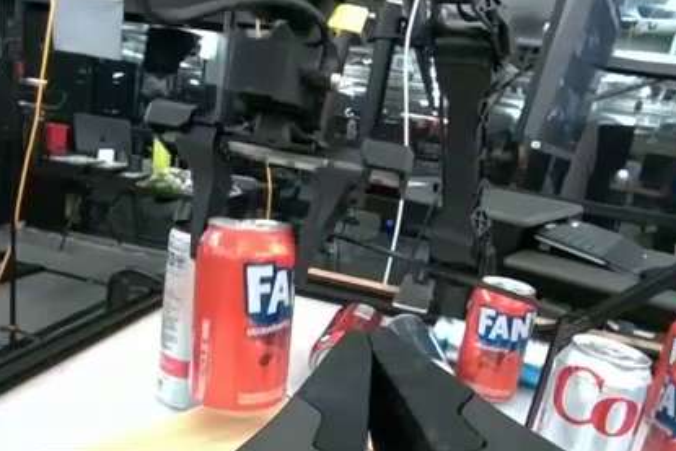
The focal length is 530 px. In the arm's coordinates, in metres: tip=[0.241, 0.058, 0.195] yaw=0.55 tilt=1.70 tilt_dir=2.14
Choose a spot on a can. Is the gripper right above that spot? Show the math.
Can: pixel (243, 334)
Going straight down, the gripper lands: below the picture
Gap right in the picture ≈ -0.041 m
Gap up in the picture ≈ 0.211 m
Picture right, in the arm's axes = (cos(yaw), sin(yaw)) = (cos(0.55), sin(0.55)) = (0.853, 0.523)
Picture up, in the arm's axes = (-sin(yaw), cos(yaw)) = (-0.523, 0.853)
Move = gap right * picture right + gap up * picture up = -0.041 * (0.853, 0.523) + 0.211 * (-0.523, 0.853) = (-0.145, 0.159) m
Target = tip + move = (0.241, 0.058) + (-0.145, 0.159) = (0.096, 0.217) m
Length of the move = sqrt((-0.145)^2 + 0.159^2) = 0.215 m
Lined up (within 0.02 m)? 0.215 >= 0.02, so no
